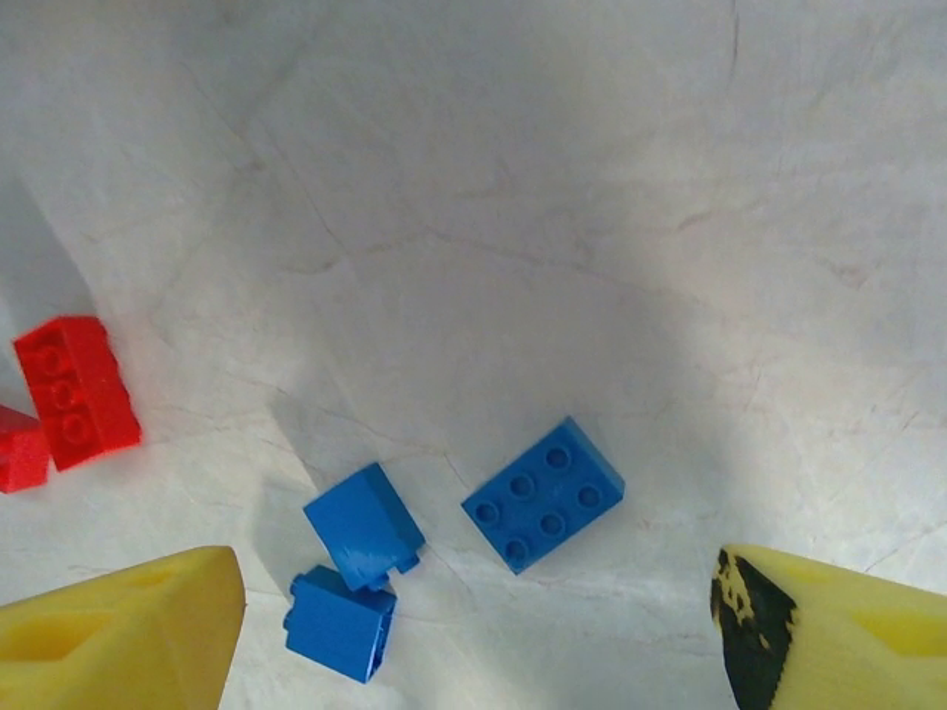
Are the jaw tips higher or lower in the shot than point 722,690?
Higher

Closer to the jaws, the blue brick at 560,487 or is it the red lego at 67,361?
The blue brick

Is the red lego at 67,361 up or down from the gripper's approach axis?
Down

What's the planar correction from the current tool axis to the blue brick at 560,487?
Right 0.029 m; down 0.053 m

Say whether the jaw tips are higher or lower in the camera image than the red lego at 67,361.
Lower

